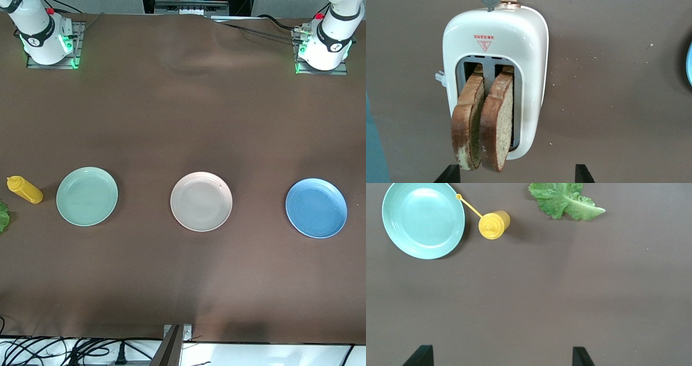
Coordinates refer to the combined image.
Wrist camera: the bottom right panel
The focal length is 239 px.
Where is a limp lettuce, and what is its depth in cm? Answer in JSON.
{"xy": [562, 190], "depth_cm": 52.7}
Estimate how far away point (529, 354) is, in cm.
65.6
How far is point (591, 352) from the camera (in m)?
0.64
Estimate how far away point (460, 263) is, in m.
0.60
